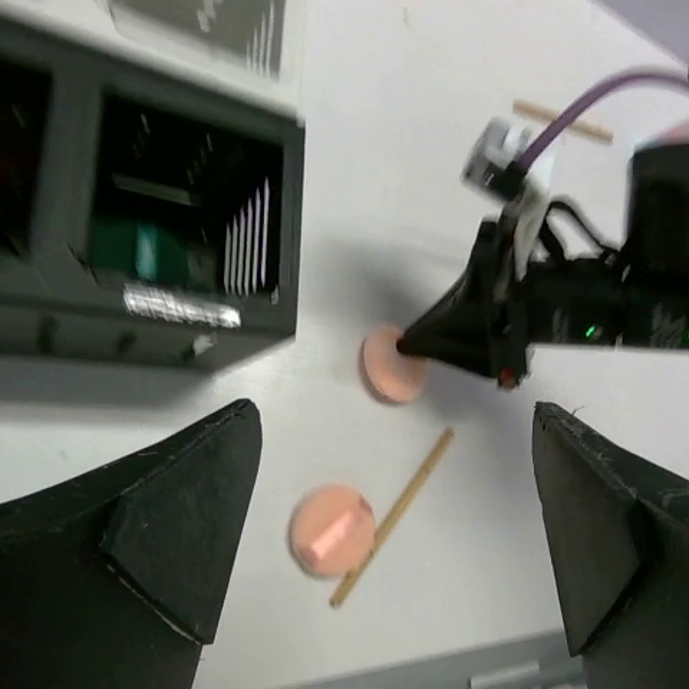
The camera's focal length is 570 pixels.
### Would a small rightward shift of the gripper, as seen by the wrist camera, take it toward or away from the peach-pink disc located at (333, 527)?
away from

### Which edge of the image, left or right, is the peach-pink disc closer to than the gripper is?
left

